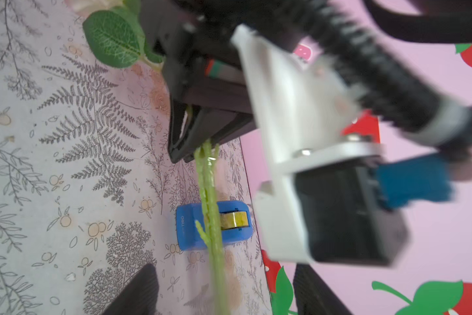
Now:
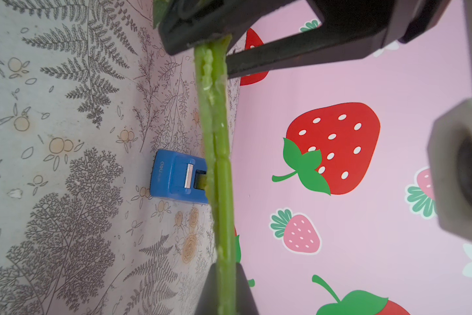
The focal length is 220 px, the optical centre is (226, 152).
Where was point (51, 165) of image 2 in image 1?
[92, 246]
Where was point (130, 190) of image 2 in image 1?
[161, 249]
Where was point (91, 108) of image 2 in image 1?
[113, 192]
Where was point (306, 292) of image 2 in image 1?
[373, 304]
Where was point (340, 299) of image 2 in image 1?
[411, 300]
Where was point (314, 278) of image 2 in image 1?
[374, 284]
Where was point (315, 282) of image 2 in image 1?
[377, 288]
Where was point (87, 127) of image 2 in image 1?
[113, 207]
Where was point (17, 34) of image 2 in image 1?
[52, 158]
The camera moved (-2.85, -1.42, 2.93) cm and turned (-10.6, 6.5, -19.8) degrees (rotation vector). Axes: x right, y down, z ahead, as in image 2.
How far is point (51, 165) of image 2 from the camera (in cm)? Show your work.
In image 1: (92, 246)
Lens distortion: small, but non-square pixels can throw off triangulation
Depth by eye ≈ 15.9 cm
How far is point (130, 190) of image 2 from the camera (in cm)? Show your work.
In image 1: (161, 249)
Lens distortion: small, but non-square pixels can throw off triangulation
Depth by eye ≈ 22.6 cm
